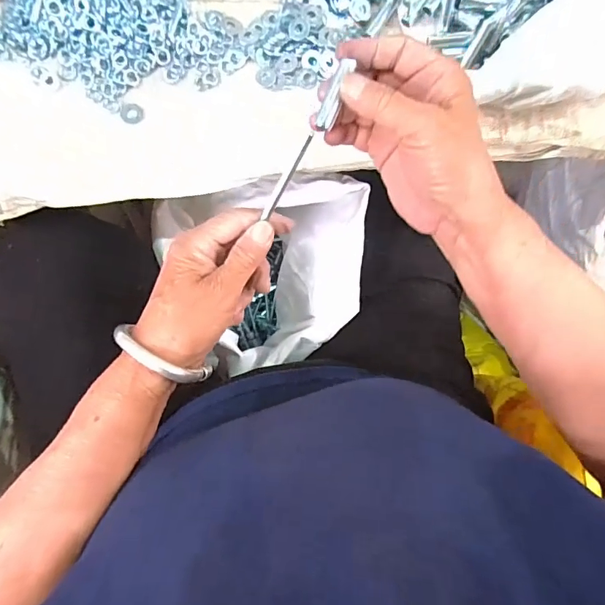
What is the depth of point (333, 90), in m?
0.28
